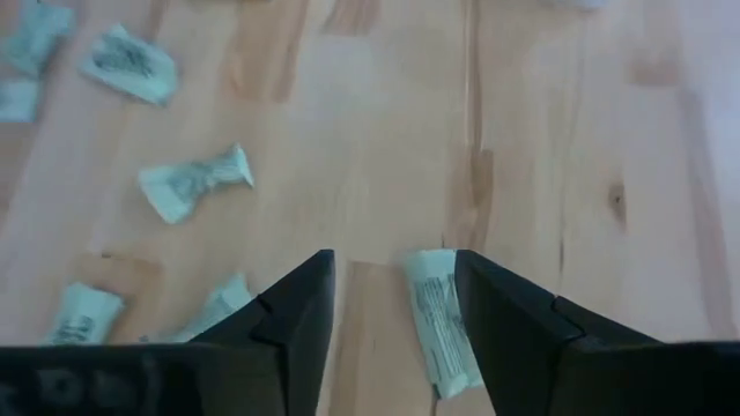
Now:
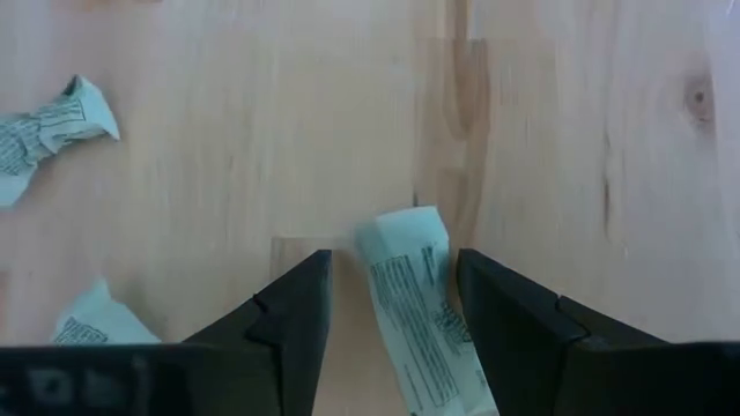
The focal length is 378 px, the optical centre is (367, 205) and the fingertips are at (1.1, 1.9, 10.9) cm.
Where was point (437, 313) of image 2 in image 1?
[455, 315]
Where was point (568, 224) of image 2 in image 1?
[538, 269]
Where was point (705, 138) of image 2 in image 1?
[620, 224]
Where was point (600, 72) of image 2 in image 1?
[560, 176]
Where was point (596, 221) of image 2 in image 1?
[555, 269]
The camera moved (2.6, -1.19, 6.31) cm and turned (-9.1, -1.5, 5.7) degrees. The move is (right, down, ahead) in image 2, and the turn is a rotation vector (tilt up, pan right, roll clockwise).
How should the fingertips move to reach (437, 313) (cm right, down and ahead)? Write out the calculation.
Same point in image 1: (455, 315)
Lens distortion: small
Without the rotation = (455, 315) rotated by (9.1, 1.5, -5.7) degrees = (470, 243)
Disparity in y = 243 − 313 = -70 px
Pixels from centre = 243 − 205 = 38 px
Depth = (focal length × move down − pixels from centre × move ahead) ÷ disparity = (378 × (-1.19) − 38 × 6.31) ÷ (-70) = (-449.82 − 239.78) ÷ (-70) = -689.6 ÷ (-70) = 9.9 cm
Right of the camera = (x − centre x) × depth ÷ focal length = (437 − 367) × 9.9 ÷ 378 = 1.8 cm
Down from the camera = (y − centre y) × depth ÷ focal length = (313 − 205) × 9.9 ÷ 378 = 2.8 cm
Offset = (right, down, depth) − fingertips = (1.8, 2.8, 9.9) − (1.1, 1.9, 10.9) = (0.7, 0.9, -1.0) cm
Between the fingers? yes
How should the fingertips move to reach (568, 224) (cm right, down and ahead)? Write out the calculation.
Same point in image 1: (538, 269)
Lens distortion: small
Without the rotation = (538, 269) rotated by (9.1, 1.5, -5.7) degrees = (551, 191)
Disparity in y = 191 − 224 = -33 px
Pixels from centre = 191 − 205 = -14 px
Depth = (focal length × move down − pixels from centre × move ahead) ÷ disparity = (378 × (-1.19) − (-14) × 6.31) ÷ (-33) = (-449.82 − (-88.34)) ÷ (-33) = -361.48 ÷ (-33) = 11.0 cm
Right of the camera = (x − centre x) × depth ÷ focal length = (568 − 367) × 11.0 ÷ 378 = 5.8 cm
Down from the camera = (y − centre y) × depth ÷ focal length = (224 − 205) × 11.0 ÷ 378 = 0.6 cm
Offset = (right, down, depth) − fingertips = (5.8, 0.6, 11.0) − (1.1, 1.9, 10.9) = (4.7, -1.3, 0.1) cm
Between the fingers? maybe
